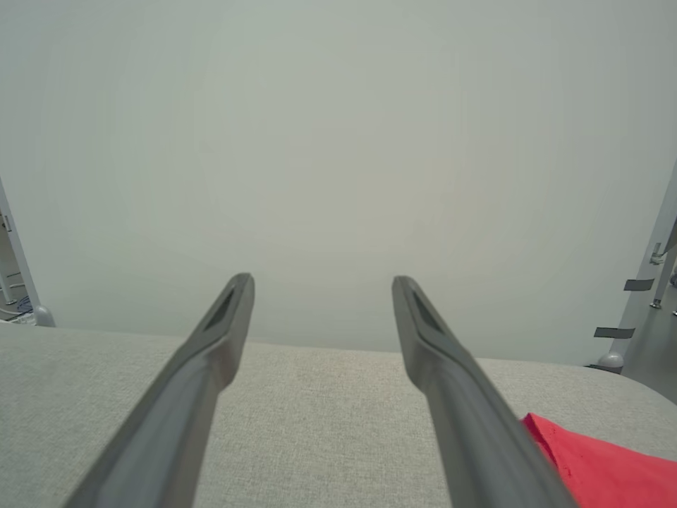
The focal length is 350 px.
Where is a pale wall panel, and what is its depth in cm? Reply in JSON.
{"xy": [312, 140], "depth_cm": 55.4}
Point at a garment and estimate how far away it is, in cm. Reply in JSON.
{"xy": [608, 468], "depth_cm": 23.2}
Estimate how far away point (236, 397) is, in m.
0.345
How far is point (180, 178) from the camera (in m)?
0.615
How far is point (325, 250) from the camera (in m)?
0.613
